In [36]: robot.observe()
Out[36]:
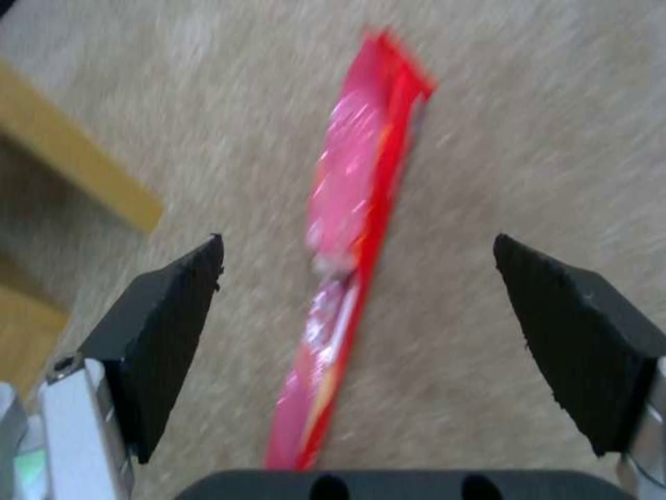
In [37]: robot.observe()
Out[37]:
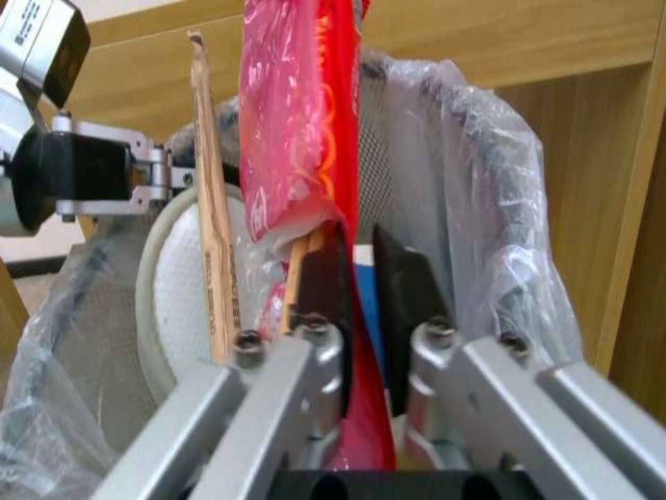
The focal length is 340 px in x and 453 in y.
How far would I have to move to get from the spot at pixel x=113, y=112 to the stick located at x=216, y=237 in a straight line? Estimated: 0.243 meters.
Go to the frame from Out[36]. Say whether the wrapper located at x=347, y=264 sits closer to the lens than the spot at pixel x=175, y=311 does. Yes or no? no
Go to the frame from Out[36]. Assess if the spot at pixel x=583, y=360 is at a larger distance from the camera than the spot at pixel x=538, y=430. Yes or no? no
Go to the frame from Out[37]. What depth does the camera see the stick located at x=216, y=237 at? The depth is 0.162 meters.
